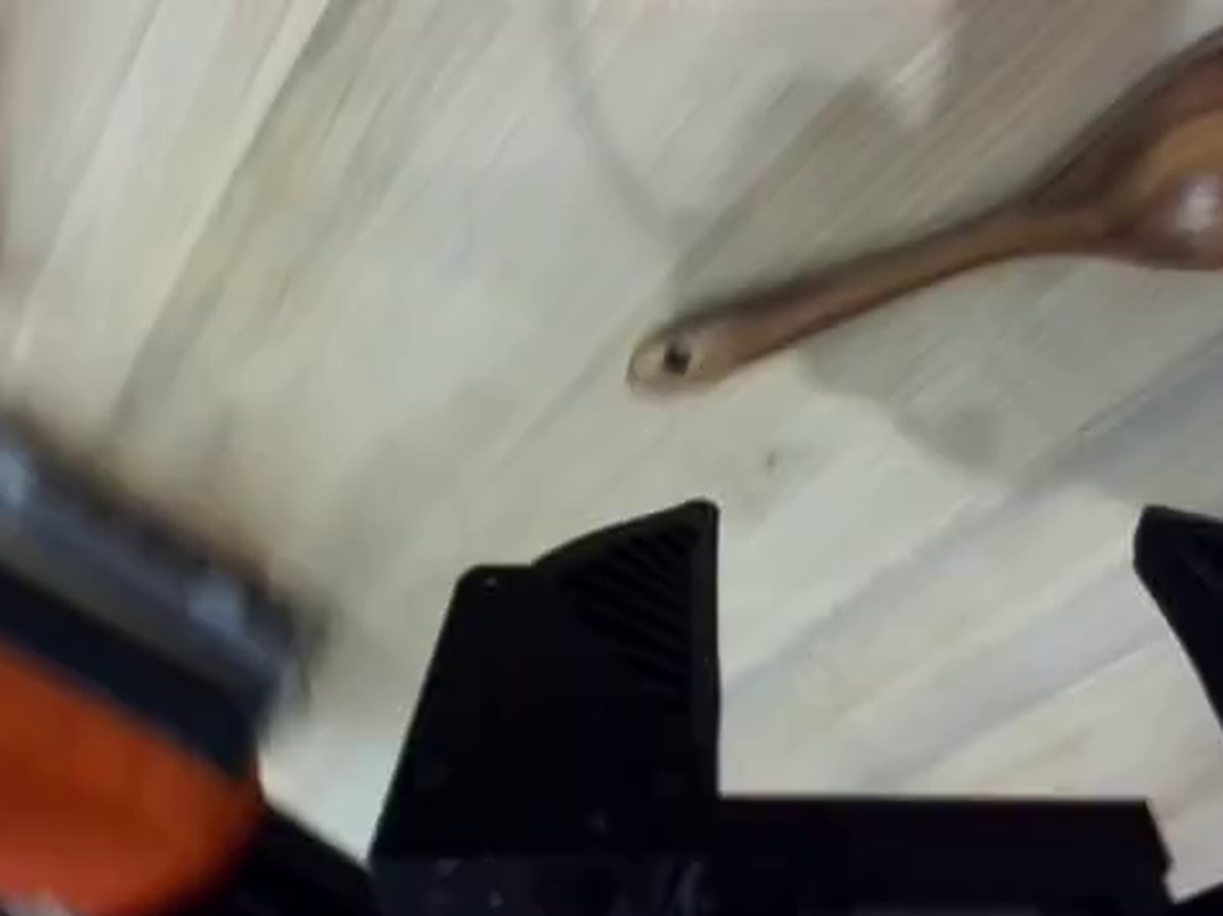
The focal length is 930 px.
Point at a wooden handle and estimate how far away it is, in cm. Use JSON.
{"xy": [739, 329], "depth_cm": 32.6}
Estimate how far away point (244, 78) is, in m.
0.325
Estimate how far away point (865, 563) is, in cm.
36.9
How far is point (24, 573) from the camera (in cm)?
42.6
